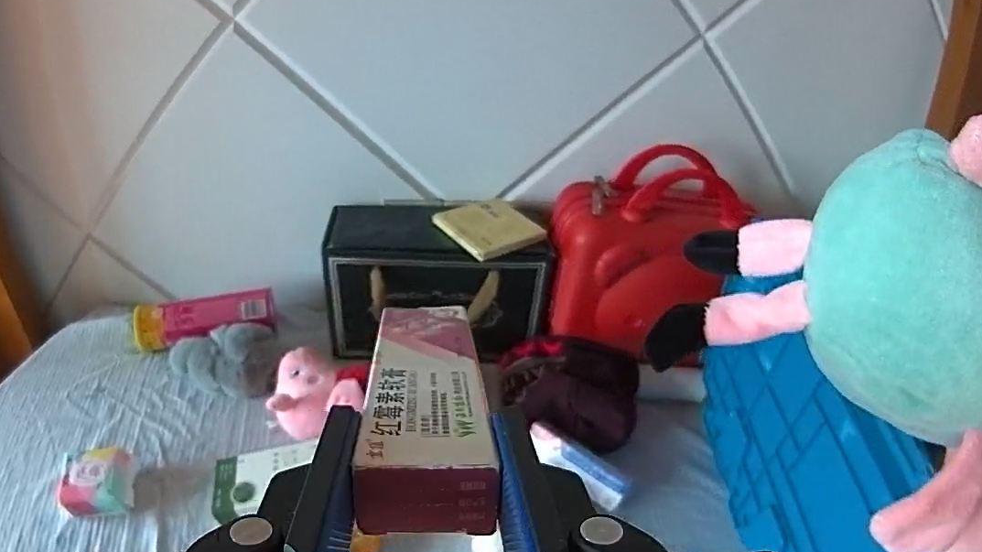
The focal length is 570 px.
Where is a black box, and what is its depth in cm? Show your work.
Position in the image: (430, 273)
Opposite edges: (323, 279), (552, 284)
Apparent size = √((552 - 323)² + (284 - 279)²) = 229 px
Actual size ≈ 28.3 cm
Distance from the camera = focal length · actual size / apparent size = 570 · 28.3 / 229 = 70.4 cm
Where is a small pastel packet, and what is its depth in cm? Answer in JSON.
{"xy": [98, 480], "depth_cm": 53.0}
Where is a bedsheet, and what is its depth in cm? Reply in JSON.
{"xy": [73, 402], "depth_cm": 67.3}
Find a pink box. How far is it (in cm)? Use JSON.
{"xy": [206, 314], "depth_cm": 75.0}
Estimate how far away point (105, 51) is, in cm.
62.7
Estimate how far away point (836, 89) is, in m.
0.658
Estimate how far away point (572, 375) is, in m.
0.650
